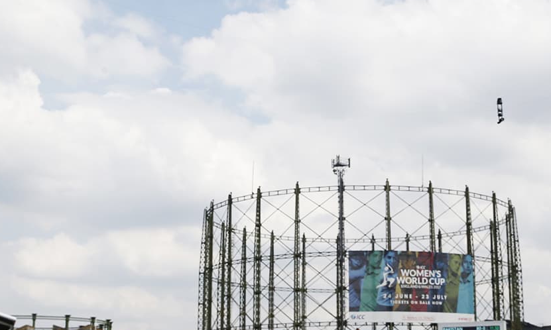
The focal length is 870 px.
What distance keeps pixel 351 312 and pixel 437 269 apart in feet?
23.1

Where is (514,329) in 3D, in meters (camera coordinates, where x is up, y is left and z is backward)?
(-14.24, -20.70, -74.40)

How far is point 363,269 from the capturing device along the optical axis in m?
60.6

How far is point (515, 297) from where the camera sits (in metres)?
76.1

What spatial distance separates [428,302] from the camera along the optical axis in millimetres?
60771

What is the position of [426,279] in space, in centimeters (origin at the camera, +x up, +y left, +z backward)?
(-812, -1066, -6093)

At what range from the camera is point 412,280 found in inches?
2395

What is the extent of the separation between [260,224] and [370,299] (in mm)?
17264

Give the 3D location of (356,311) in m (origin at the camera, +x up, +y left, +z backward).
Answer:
(-10.21, -5.63, -60.30)

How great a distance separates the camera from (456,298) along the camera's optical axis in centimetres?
6151

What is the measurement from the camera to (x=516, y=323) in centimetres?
7513

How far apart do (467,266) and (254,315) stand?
66.1ft

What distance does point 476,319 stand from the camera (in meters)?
67.9

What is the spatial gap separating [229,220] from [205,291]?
23.6 feet

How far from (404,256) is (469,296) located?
5.74 metres

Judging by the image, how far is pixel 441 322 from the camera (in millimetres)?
60868

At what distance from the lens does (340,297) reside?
69.6 metres
